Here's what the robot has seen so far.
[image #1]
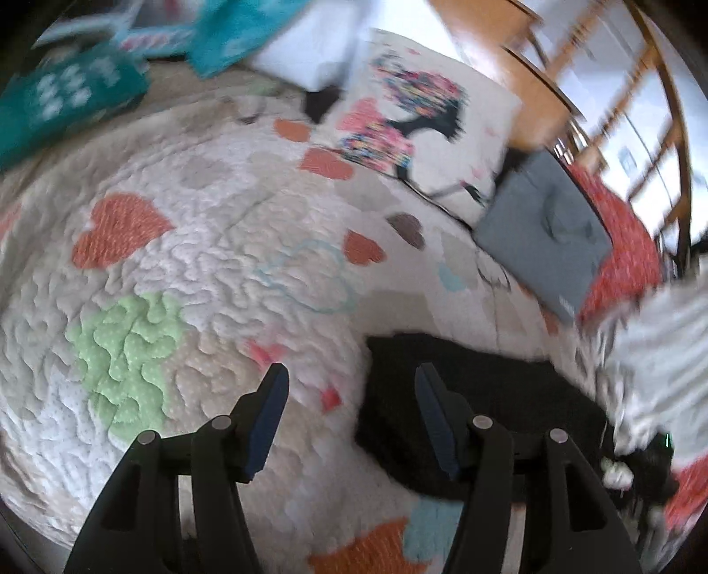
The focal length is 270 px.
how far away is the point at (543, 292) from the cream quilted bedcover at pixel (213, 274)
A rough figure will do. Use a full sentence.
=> The cream quilted bedcover at pixel (213, 274) and the point at (543, 292) are 62 cm apart.
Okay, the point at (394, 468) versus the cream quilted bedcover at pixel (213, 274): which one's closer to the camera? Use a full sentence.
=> Looking at the point at (394, 468) and the cream quilted bedcover at pixel (213, 274), the camera sits closer to the point at (394, 468).
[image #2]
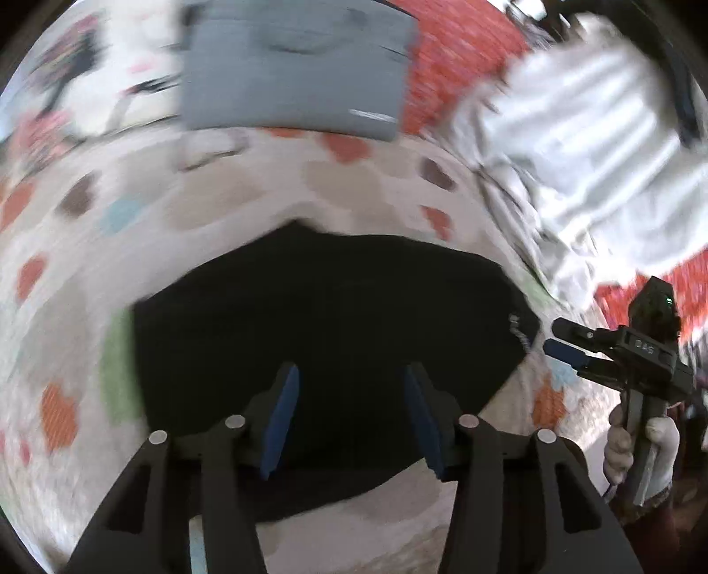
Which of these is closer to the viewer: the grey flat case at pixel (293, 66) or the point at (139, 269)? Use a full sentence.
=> Of the grey flat case at pixel (293, 66) and the point at (139, 269), the shallower in depth is the point at (139, 269).
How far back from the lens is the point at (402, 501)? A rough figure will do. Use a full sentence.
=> The photo places the point at (402, 501) at a depth of 17 cm.
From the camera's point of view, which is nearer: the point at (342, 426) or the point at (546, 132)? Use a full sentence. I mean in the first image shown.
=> Of the point at (546, 132) and the point at (342, 426), the one nearer the lens is the point at (342, 426).
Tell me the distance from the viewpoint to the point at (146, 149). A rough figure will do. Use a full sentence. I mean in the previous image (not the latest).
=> The camera is separated from the point at (146, 149) by 19 cm.
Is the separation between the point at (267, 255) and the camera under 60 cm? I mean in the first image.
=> Yep.
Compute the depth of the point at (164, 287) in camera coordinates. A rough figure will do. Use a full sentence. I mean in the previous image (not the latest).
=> Seen from the camera, the point at (164, 287) lies at a depth of 16 cm.
